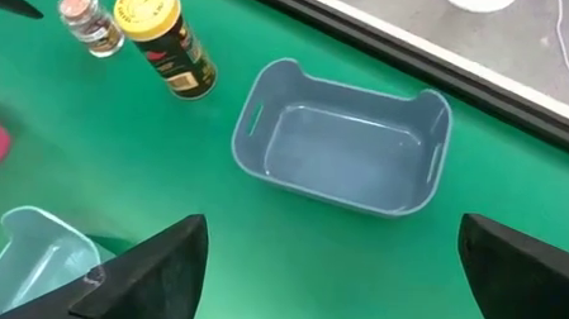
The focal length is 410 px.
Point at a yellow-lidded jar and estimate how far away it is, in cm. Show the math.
Pixel: (147, 12)
Opposite edges: (146, 56), (187, 24)
Span in pixels = √((187 − 146)² + (56 − 24)²) = 52 px
Actual span ≈ 4.3 cm
Distance = focal length × actual span / span in pixels = 410 × 4.3 / 52 = 33.9 cm
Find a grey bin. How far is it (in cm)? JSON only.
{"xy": [345, 143], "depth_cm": 36.7}
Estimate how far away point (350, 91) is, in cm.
35.0
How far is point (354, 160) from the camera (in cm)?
36.2
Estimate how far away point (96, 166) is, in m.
0.394
